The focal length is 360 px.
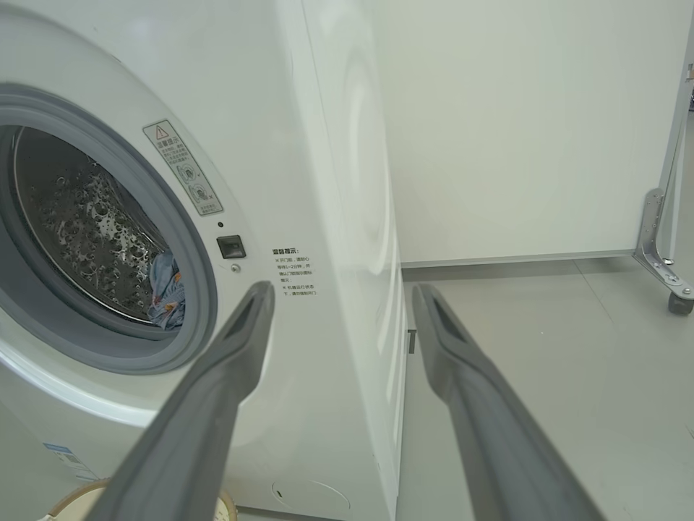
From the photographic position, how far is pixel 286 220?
0.255 metres

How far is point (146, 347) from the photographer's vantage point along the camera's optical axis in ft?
1.373

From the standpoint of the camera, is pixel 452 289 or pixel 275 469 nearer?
pixel 275 469

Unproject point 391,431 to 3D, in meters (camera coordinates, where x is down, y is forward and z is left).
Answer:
(0.229, 0.484, -0.058)

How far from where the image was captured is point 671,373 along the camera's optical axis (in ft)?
2.104

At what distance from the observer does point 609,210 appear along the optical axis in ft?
2.651

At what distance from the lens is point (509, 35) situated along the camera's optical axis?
0.663m

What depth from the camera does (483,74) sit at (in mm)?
700

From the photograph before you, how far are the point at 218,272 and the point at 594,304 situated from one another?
0.843 meters

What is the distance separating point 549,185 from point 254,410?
2.470 feet

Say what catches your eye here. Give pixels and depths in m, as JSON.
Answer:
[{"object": "caster", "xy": [678, 303], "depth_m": 0.746}]

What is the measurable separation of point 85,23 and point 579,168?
86.1cm

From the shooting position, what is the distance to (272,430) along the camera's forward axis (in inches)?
15.50

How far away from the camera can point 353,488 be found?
0.430 m

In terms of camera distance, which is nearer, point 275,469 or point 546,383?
point 275,469

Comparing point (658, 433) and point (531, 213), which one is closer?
point (658, 433)

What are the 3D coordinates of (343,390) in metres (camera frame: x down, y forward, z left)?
(0.123, 0.340, 0.005)

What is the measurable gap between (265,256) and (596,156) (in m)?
0.780
